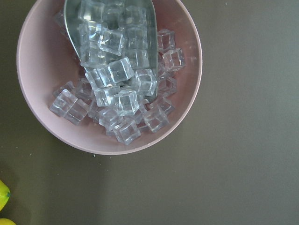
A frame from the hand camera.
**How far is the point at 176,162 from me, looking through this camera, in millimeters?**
approx. 341 mm

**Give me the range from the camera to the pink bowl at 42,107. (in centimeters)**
approx. 25.1 cm

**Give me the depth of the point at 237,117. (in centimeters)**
approx. 33.7 cm

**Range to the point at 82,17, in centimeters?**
approx. 23.8 cm

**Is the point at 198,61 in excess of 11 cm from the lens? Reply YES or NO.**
YES

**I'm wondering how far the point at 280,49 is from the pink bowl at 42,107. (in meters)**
approx. 0.346 m

